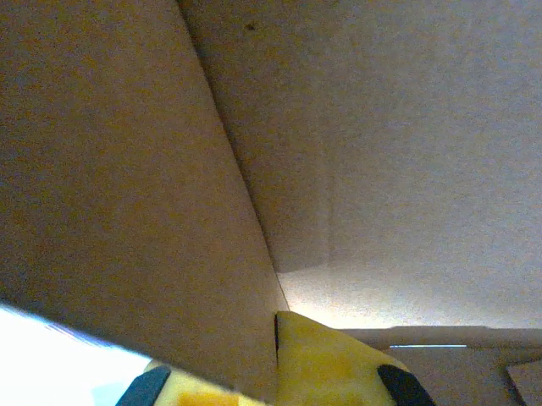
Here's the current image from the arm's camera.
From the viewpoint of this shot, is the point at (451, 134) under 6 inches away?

yes

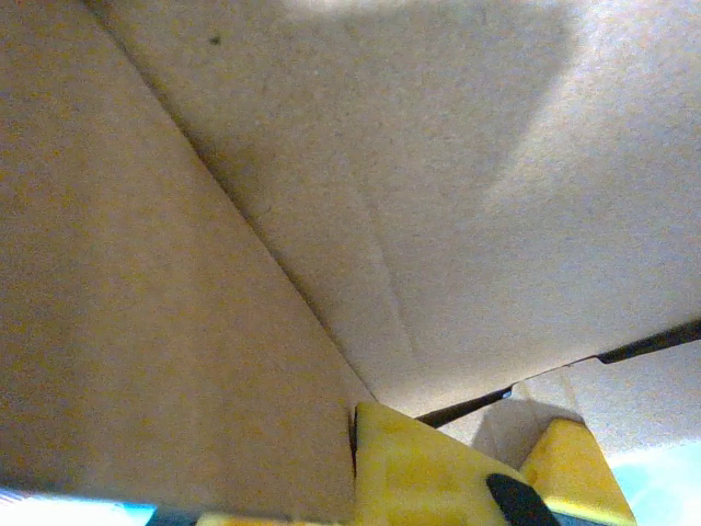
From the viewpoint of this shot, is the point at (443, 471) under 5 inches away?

yes

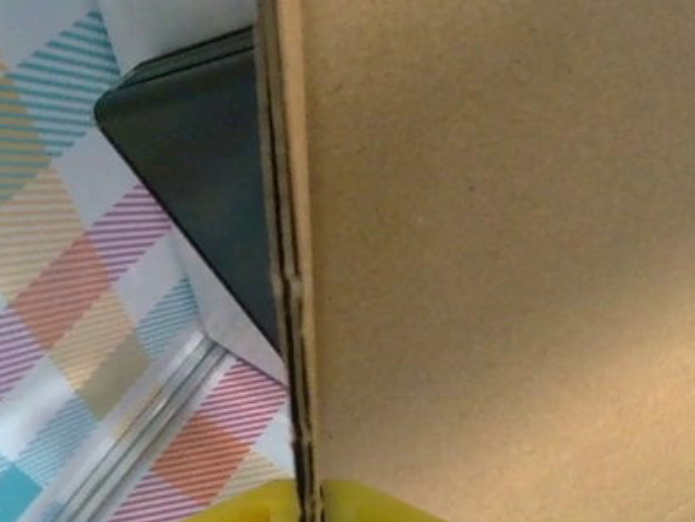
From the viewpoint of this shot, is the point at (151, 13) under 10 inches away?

no

